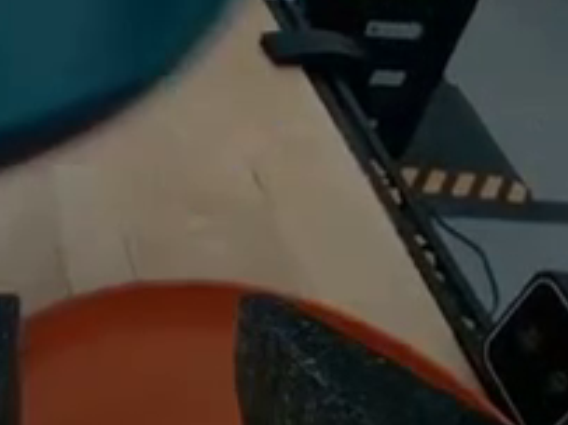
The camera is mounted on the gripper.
[request] How much is the distance from point (267, 320) to point (451, 9) (centimeters)? Answer in a sentence.
[reply] The segment joining point (267, 320) and point (451, 9) has a length of 67.9cm.
[request] How much is the distance from point (183, 275) to point (146, 233) (centimeters)? Answer in a sentence.
[reply] The segment joining point (183, 275) and point (146, 233) has a length of 2.6cm.
[request] How much is the distance from point (527, 415) to point (337, 342) (centimeters)? Answer in a sentence.
[reply] The segment joining point (527, 415) and point (337, 342) has a length of 26.4cm.
[request] Depth to point (183, 275), please. Report lengths in centimeters. Answer in a sentence.
[reply] Point (183, 275) has a depth from the camera of 36.6cm.
[request] Let me know the depth of point (451, 9). Report lengths in centimeters. Answer in a sentence.
[reply] The camera sees point (451, 9) at a depth of 74.5cm.
